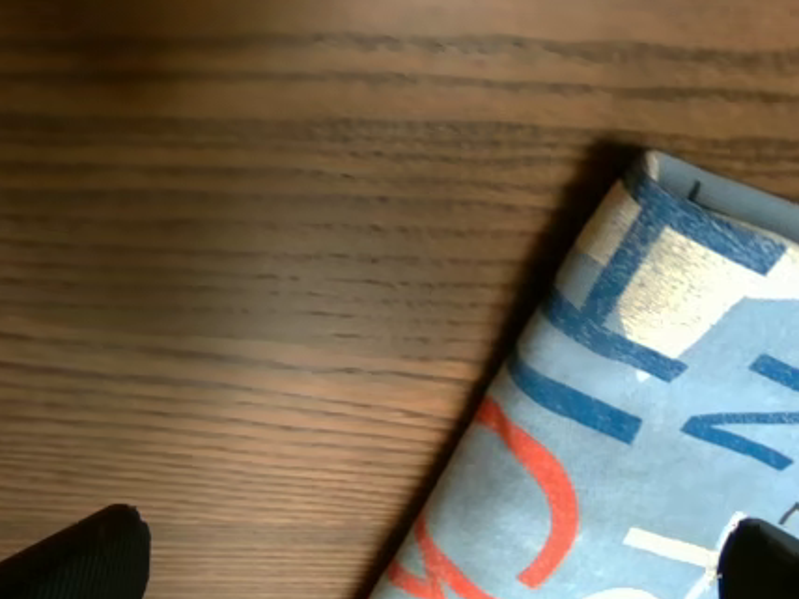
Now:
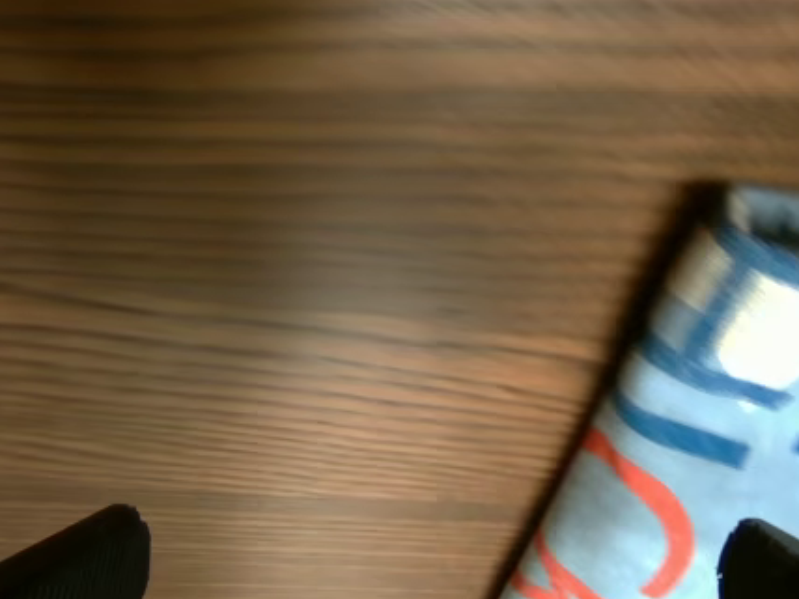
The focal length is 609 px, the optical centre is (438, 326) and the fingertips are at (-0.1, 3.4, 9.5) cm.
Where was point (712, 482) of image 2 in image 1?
[601, 457]
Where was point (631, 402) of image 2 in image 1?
[528, 365]
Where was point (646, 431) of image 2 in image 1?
[541, 397]
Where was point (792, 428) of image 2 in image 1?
[682, 402]
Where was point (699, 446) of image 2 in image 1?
[591, 416]
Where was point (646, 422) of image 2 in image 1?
[541, 386]
